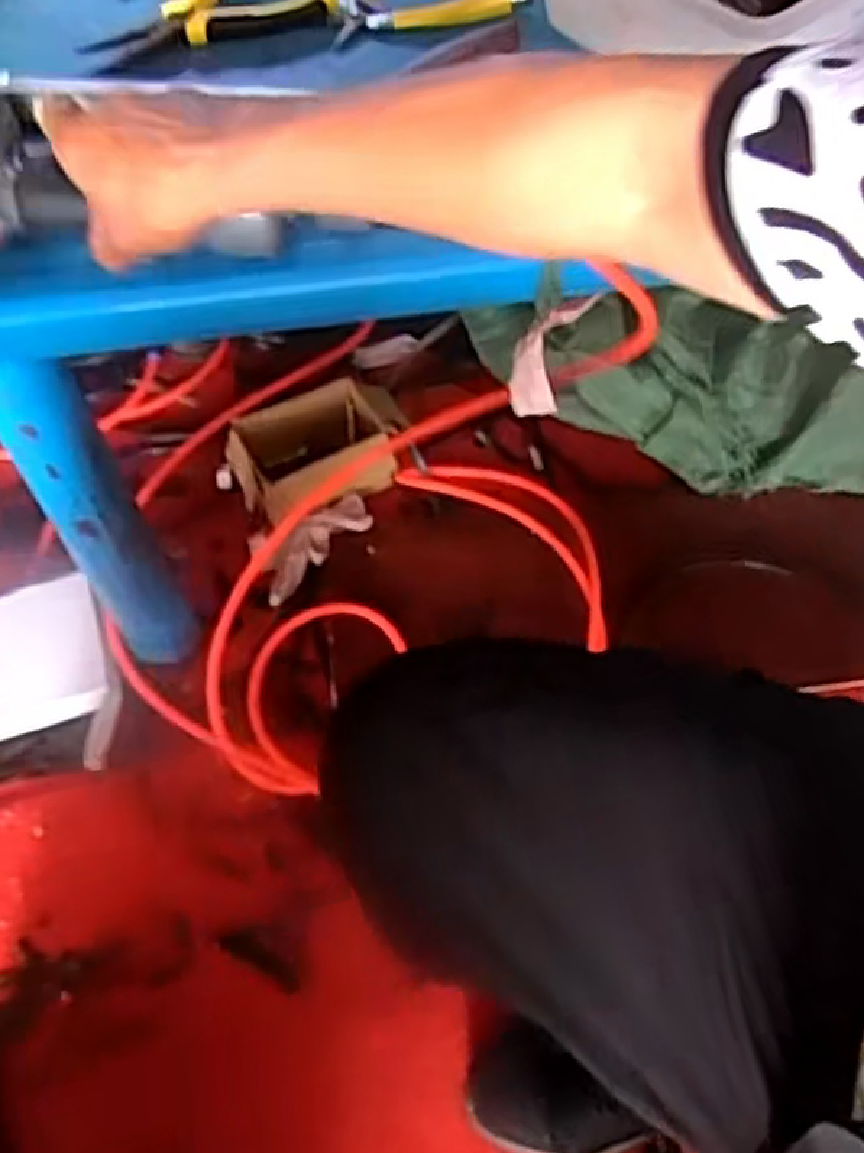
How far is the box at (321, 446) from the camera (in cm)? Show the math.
Opposite edges: (237, 483), (404, 417)
Real size ≈ 17.6 cm
Size in the image = √((404 - 237)² + (483 - 417)²) = 180 px
Focal length ≈ 1070 px
Distance = focal length · real size / size in the image = 1070 · 17.6 / 180 = 104.6 cm
